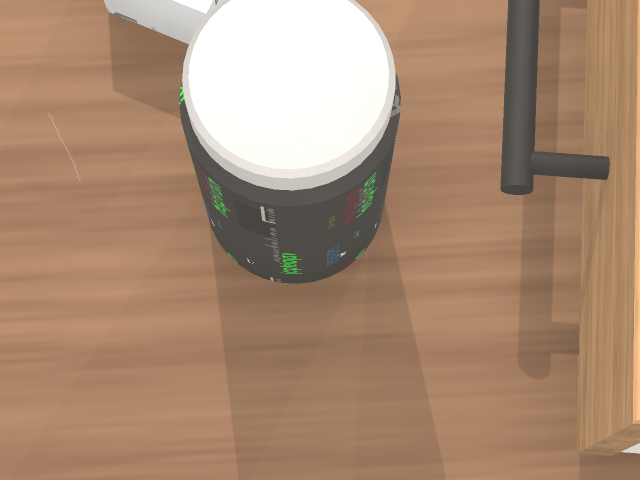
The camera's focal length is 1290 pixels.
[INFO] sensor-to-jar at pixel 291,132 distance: 35.8 cm
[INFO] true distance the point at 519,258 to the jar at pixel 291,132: 14.8 cm
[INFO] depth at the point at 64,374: 46.4 cm
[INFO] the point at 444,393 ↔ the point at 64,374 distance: 13.7 cm
